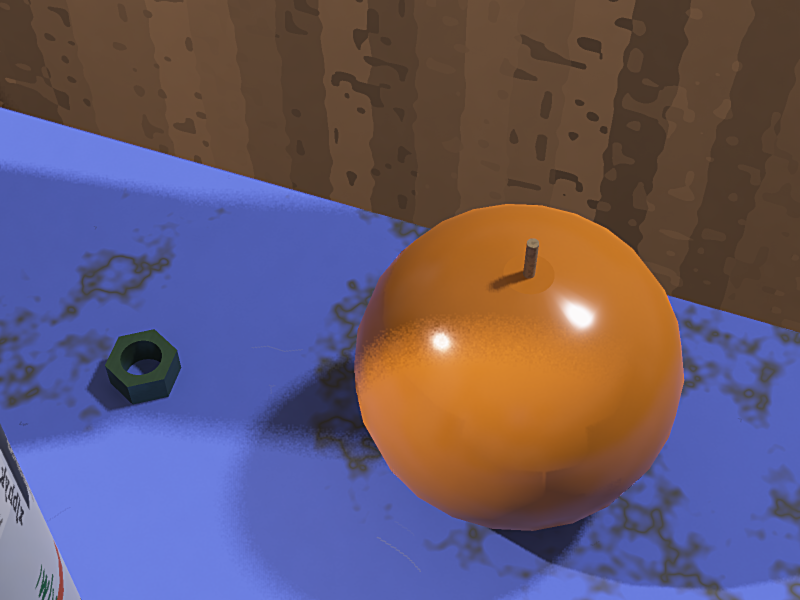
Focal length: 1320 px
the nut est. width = 1.8 centimeters
